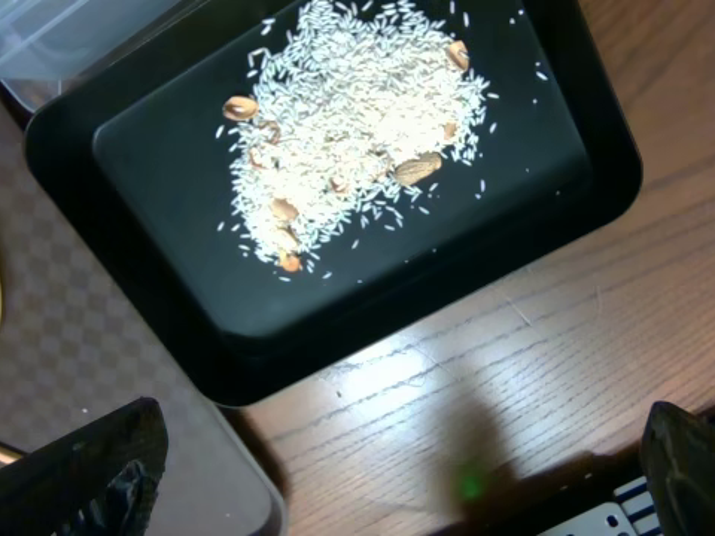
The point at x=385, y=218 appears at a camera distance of 28.8 centimetres.
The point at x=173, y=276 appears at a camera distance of 30.7 centimetres.
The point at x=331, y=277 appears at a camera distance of 30.2 centimetres.
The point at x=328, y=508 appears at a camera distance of 36.1 centimetres.
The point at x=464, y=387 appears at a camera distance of 32.3 centimetres.
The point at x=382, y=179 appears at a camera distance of 28.0 centimetres.
